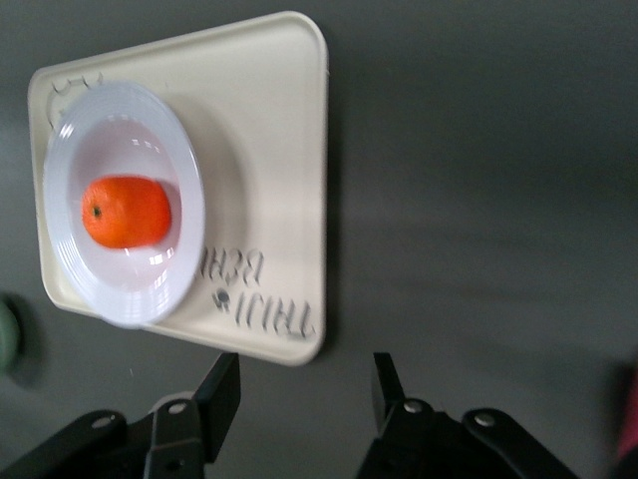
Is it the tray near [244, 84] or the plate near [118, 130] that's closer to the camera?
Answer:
It looks like the tray is nearer.
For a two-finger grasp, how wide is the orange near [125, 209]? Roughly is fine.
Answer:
I'd put it at 7 centimeters.
